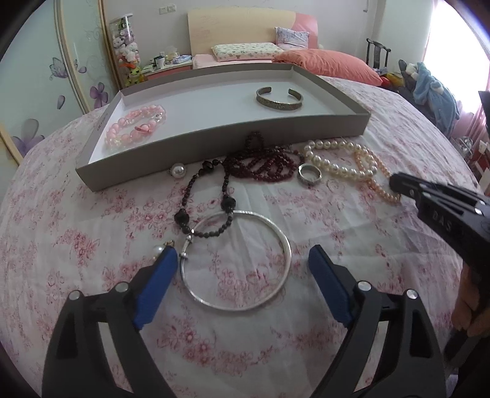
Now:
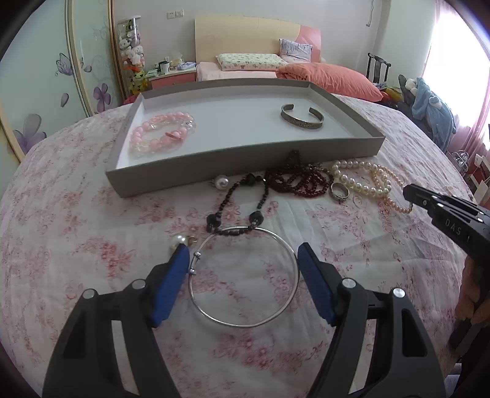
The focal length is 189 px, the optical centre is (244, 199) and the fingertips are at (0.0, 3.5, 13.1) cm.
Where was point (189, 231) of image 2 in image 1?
[144, 220]
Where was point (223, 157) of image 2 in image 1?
[182, 144]
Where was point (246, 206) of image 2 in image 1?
[201, 194]
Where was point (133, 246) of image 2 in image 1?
[98, 236]
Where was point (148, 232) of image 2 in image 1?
[110, 222]
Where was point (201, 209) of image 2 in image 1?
[158, 198]
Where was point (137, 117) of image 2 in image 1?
[115, 114]
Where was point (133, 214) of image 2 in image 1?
[101, 206]
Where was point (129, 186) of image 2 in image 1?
[97, 181]
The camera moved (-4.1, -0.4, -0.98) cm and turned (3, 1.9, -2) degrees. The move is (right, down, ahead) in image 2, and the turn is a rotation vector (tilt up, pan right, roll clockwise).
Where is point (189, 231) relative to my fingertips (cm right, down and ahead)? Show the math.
In image 1: (144, 220)
Lens distortion: too large to triangulate
Estimated depth ≈ 13.8 cm
Right of the camera ≈ -4.2 cm
Down from the camera ≈ 2.4 cm
Offset = (right, down, depth) - fingertips = (-4.2, 2.4, 13.8) - (0.0, 3.5, 13.1) = (-4.2, -1.1, 0.7) cm
Between the fingers? maybe
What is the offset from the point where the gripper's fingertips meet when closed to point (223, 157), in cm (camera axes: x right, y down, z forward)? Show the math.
In image 1: (182, 144)
Lens distortion: too large to triangulate
Estimated depth ≈ 15.1 cm
Right of the camera = (x - centre x) * depth / focal length = (223 - 244) * 15.1 / 189 = -1.7 cm
Down from the camera = (y - centre y) * depth / focal length = (157 - 199) * 15.1 / 189 = -3.4 cm
Offset = (right, down, depth) - fingertips = (-1.7, -3.4, 15.1) - (0.0, 3.5, 13.1) = (-1.7, -6.9, 2.0) cm
Between the fingers? no
